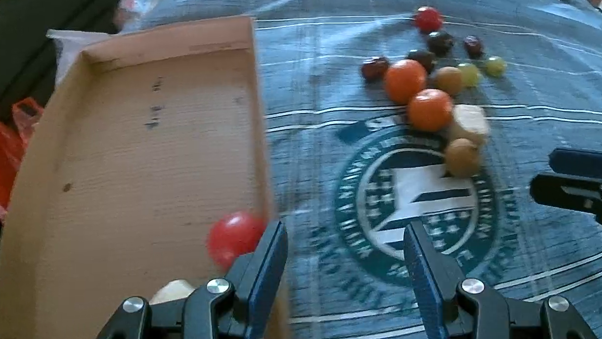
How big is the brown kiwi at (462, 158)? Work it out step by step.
Real size ~ 2.9 cm
Endpoints: (462, 137), (462, 179)
Apparent size = 179 - 137 = 42 px
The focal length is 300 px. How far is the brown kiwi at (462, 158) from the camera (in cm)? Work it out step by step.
Depth = focal length * real size / apparent size = 300 * 2.9 / 42 = 20.7 cm
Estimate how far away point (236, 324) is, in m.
0.066
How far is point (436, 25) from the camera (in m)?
0.309
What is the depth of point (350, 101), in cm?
24.9
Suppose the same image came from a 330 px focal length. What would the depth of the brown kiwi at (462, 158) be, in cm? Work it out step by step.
Depth = focal length * real size / apparent size = 330 * 2.9 / 42 = 22.8 cm
